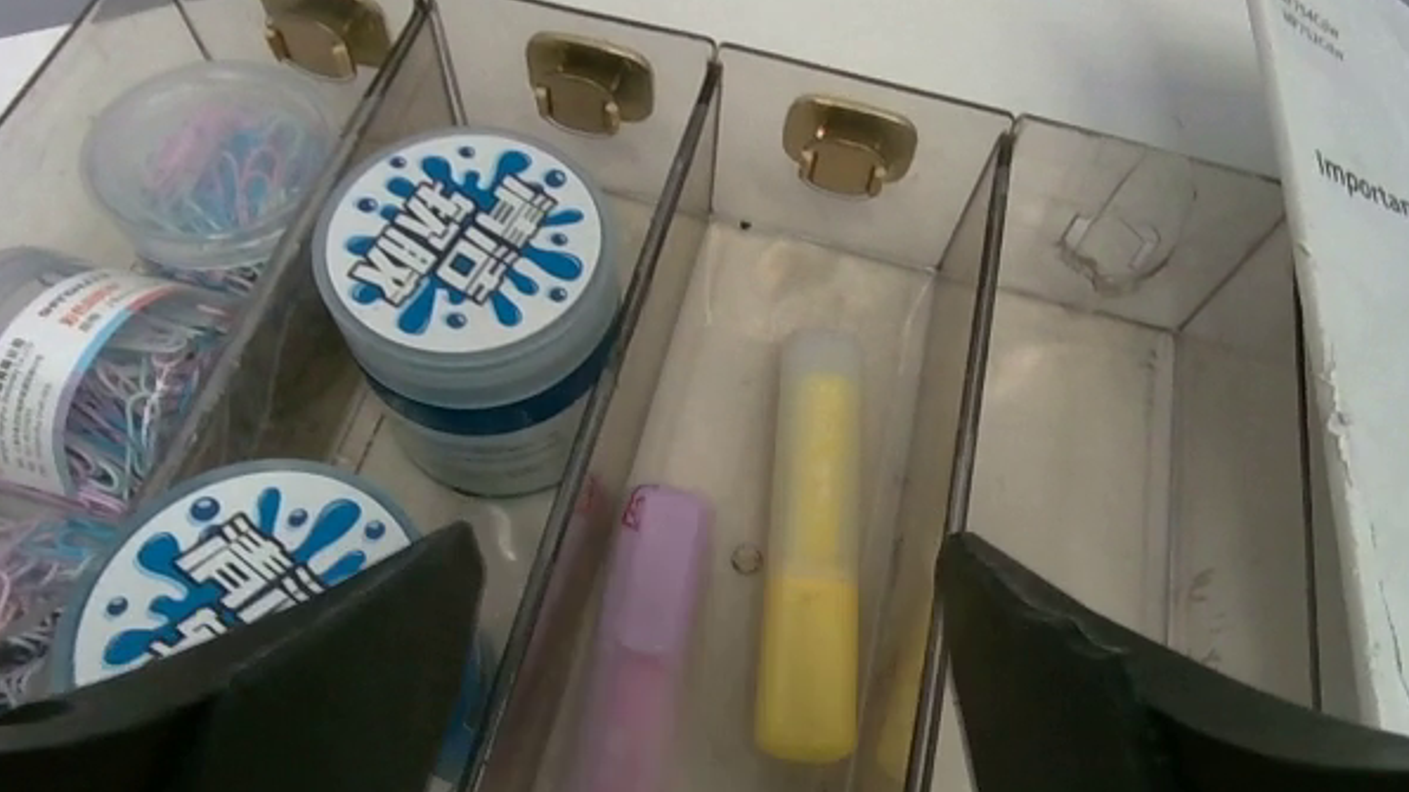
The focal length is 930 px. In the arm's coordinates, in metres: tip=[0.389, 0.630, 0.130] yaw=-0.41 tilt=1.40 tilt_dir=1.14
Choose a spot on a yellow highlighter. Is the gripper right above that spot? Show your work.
Yellow highlighter: at (809, 559)
Spot straight below the gripper: (681, 701)
Error right in the picture ~ 0.030 m
Error up in the picture ~ 0.033 m
Picture right, in the arm's axes = (cos(yaw), sin(yaw)) = (cos(-0.41), sin(-0.41)) = (0.917, -0.399)
Picture up, in the arm's axes = (-sin(yaw), cos(yaw)) = (0.399, 0.917)
Move = error right * picture right + error up * picture up = 0.030 * (0.917, -0.399) + 0.033 * (0.399, 0.917) = (0.041, 0.018) m
Target = tip + move = (0.389, 0.630) + (0.041, 0.018) = (0.430, 0.648) m
Distance to move = sqrt(0.041**2 + 0.018**2) = 0.045 m
Lined up (within 0.02 m)? 0.045 >= 0.02, so no
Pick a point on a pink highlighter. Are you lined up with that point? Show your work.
Pink highlighter: at (622, 696)
Spot straight below the gripper: (681, 701)
Error right in the picture ~ -0.014 m
Error up in the picture ~ 0.000 m
Picture right, in the arm's axes = (cos(yaw), sin(yaw)) = (cos(-0.41), sin(-0.41)) = (0.917, -0.399)
Picture up, in the arm's axes = (-sin(yaw), cos(yaw)) = (0.399, 0.917)
Move = error right * picture right + error up * picture up = -0.014 * (0.917, -0.399) + 0.000 * (0.399, 0.917) = (-0.013, 0.006) m
Target = tip + move = (0.389, 0.630) + (-0.013, 0.006) = (0.376, 0.636) m
Distance to move = sqrt((-0.013)**2 + 0.006**2) = 0.014 m
Lined up (within 0.02 m)? 0.014 < 0.02, so yes
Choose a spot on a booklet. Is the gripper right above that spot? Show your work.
Booklet: at (1395, 294)
Spot straight below the gripper: (681, 701)
Error right in the picture ~ 0.177 m
Error up in the picture ~ 0.093 m
Picture right, in the arm's axes = (cos(yaw), sin(yaw)) = (cos(-0.41), sin(-0.41)) = (0.917, -0.399)
Picture up, in the arm's axes = (-sin(yaw), cos(yaw)) = (0.399, 0.917)
Move = error right * picture right + error up * picture up = 0.177 * (0.917, -0.399) + 0.093 * (0.399, 0.917) = (0.199, 0.015) m
Target = tip + move = (0.389, 0.630) + (0.199, 0.015) = (0.588, 0.645) m
Distance to move = sqrt(0.199**2 + 0.015**2) = 0.200 m
Lined up (within 0.02 m)? 0.200 >= 0.02, so no
